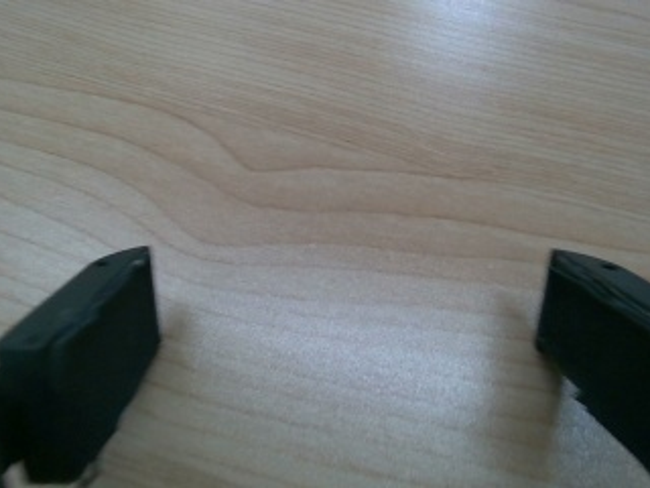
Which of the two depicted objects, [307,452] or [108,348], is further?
[307,452]

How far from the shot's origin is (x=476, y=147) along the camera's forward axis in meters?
0.128

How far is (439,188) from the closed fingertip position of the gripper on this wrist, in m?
0.035

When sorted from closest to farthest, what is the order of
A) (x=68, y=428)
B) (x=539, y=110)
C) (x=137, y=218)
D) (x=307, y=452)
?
(x=68, y=428), (x=307, y=452), (x=137, y=218), (x=539, y=110)

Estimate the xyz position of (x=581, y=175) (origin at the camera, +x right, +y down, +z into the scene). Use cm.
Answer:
(7.1, -1.9, 12.5)

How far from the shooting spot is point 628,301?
0.227 feet

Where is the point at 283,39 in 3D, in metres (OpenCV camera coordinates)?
(-0.014, -0.068, 0.146)

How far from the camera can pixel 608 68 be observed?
5.70 inches

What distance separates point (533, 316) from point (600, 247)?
0.093 feet

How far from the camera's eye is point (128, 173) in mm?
120

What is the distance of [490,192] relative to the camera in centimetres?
12.1

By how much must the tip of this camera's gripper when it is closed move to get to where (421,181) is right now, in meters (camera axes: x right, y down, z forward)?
(0.022, -0.023, 0.009)

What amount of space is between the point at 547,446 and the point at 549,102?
0.098 meters

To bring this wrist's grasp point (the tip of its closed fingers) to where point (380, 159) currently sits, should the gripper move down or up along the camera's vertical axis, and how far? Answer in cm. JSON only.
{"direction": "up", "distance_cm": 3.0}

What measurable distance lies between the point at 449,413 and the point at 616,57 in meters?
0.130

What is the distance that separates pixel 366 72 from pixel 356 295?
0.075 m

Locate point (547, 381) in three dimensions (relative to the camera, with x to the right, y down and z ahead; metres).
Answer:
(0.049, 0.030, 0.099)

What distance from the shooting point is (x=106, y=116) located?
129mm

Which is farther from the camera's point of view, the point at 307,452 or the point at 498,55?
the point at 498,55

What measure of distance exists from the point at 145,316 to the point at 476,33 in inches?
5.45

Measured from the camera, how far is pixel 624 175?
0.125 m

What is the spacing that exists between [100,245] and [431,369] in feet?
0.281

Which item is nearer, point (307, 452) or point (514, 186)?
point (307, 452)

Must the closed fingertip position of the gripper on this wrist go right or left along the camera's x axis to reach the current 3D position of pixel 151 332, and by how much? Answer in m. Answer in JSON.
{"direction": "left", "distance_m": 0.039}

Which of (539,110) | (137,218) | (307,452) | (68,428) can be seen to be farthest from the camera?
(539,110)

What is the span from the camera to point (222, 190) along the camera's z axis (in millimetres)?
118

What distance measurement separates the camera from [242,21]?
150mm
